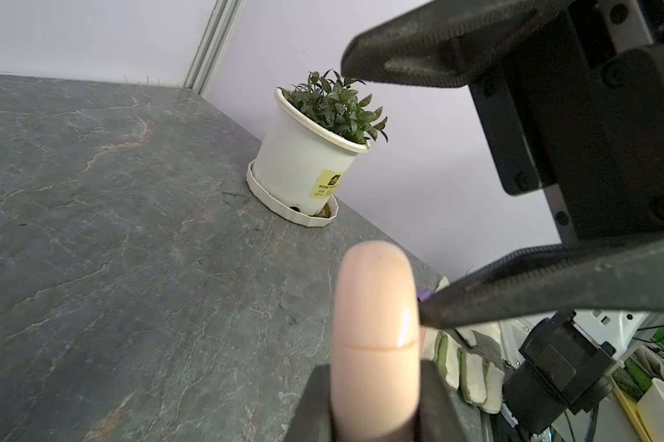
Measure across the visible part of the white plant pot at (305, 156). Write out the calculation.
Real span ~ 13.2 cm
Edges: (265, 135), (339, 184)
Span in pixels = sqrt((339 - 265)**2 + (184 - 135)**2) = 89 px
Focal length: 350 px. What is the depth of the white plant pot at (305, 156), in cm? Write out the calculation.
Distance = focal length * real span / span in pixels = 350 * 13.2 / 89 = 51.9 cm
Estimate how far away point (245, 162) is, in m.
0.61
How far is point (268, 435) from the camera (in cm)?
26.6
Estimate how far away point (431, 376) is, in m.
0.09
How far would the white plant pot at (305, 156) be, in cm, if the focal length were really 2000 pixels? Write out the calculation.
Distance = focal length * real span / span in pixels = 2000 * 13.2 / 89 = 296.6 cm
